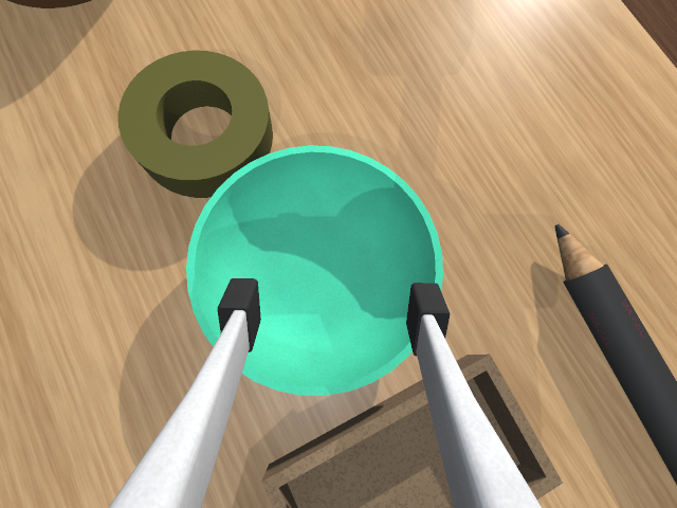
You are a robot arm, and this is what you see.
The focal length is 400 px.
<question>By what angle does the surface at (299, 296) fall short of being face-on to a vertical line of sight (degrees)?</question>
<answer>Roughly 0°</answer>
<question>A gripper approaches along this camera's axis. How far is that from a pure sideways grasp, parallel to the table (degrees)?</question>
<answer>Roughly 75°</answer>
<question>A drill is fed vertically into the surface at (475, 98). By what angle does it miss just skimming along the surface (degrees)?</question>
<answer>Roughly 90°</answer>
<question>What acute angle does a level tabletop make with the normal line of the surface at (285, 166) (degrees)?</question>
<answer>Roughly 25°</answer>
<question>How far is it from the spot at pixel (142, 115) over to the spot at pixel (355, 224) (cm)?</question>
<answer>Roughly 10 cm</answer>
